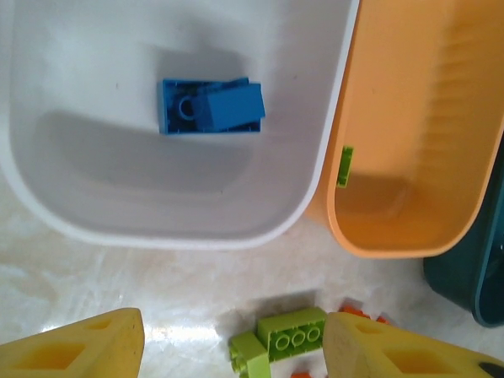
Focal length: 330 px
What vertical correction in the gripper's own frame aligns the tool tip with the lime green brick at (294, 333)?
14.9 centimetres down
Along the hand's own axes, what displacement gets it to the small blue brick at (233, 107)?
0.1 centimetres left, 4.1 centimetres up, 11.2 centimetres forward
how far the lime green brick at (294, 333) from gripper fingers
20.9 centimetres
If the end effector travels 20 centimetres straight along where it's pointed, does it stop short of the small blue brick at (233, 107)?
nope
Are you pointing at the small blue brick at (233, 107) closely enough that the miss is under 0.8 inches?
nope
